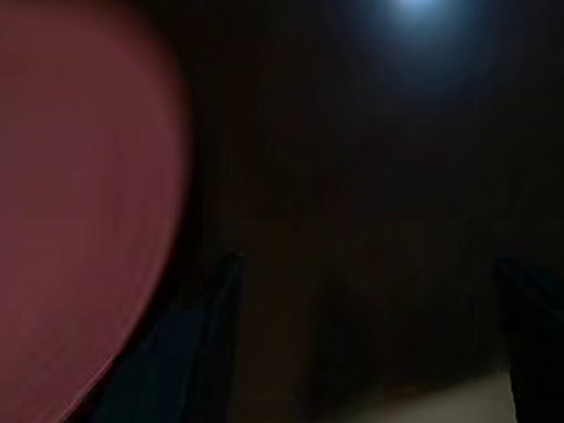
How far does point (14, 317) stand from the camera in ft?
0.660

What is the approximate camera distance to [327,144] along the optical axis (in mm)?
204

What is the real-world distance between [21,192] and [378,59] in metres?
0.147

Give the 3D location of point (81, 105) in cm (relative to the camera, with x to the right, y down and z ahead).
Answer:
(-7.9, -4.2, 22.6)

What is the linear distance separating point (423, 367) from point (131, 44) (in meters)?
0.160

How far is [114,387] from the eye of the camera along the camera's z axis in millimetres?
74

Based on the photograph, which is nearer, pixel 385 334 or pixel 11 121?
pixel 385 334

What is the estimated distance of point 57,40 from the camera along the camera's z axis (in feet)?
0.784

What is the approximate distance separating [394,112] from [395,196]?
0.033 m

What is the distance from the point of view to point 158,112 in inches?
8.19

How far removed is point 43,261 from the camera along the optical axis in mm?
208

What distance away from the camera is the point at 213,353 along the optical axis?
3.23 inches

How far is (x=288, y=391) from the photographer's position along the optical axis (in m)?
0.178

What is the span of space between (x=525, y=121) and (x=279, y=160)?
84mm

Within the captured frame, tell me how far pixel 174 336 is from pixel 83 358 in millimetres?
113

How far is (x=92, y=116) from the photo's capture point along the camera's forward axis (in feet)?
0.727

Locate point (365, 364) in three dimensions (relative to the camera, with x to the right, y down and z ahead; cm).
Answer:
(2.5, 4.6, 17.3)

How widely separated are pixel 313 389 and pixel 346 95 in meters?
0.104

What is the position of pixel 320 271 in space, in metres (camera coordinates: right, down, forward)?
(0.013, 0.019, 0.187)
